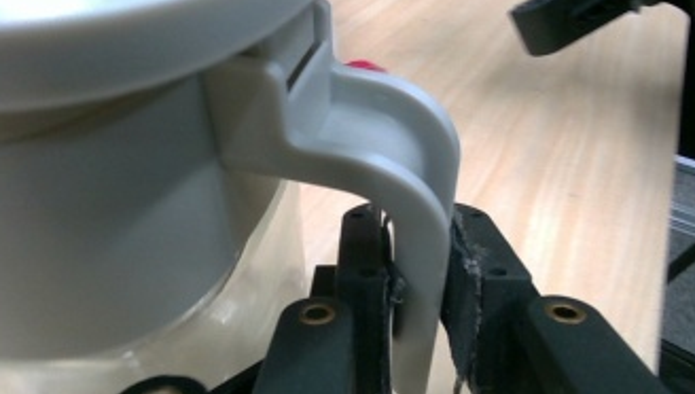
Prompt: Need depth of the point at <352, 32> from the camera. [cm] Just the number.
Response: 29

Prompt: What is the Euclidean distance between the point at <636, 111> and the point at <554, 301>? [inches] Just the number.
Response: 9

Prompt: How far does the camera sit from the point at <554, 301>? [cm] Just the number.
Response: 7

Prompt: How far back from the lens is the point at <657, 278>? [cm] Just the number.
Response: 16

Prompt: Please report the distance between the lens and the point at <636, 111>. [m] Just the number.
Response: 0.24

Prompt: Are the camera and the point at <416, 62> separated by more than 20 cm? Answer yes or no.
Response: Yes.

